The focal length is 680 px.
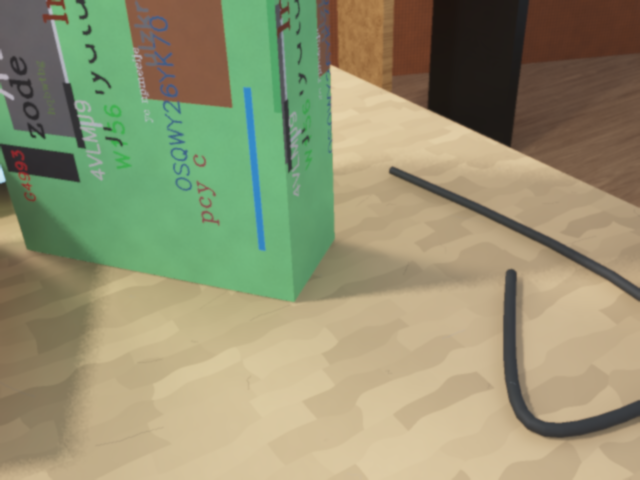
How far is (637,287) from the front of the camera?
319 mm

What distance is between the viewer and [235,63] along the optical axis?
271 millimetres

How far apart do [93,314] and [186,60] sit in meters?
0.130

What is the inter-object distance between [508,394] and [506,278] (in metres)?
0.079

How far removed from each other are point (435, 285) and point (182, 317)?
0.124m

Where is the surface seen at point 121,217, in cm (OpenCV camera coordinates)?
(-9.9, -1.1, 33.7)

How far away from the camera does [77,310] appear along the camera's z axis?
1.075 feet

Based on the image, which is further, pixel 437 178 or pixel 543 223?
pixel 437 178

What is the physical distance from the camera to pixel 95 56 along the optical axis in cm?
29.3

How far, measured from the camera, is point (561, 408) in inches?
10.39

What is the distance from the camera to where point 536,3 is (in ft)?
10.302

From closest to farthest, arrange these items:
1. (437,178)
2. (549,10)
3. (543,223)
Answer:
1. (543,223)
2. (437,178)
3. (549,10)

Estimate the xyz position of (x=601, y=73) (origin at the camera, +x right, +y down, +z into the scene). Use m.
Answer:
(1.301, -0.769, 3.132)

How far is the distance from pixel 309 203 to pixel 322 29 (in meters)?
0.080

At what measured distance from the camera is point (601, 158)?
7.799ft

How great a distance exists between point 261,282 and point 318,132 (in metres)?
0.077

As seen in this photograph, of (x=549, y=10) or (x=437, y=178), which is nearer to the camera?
(x=437, y=178)

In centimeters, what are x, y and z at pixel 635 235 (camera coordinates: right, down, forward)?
(17.1, -0.2, 36.8)

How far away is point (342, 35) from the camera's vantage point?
222.1 centimetres

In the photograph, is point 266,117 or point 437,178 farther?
point 437,178

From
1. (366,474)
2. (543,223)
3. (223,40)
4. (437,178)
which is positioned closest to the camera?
(366,474)

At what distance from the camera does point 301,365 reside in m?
0.290

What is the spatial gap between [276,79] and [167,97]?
53 millimetres
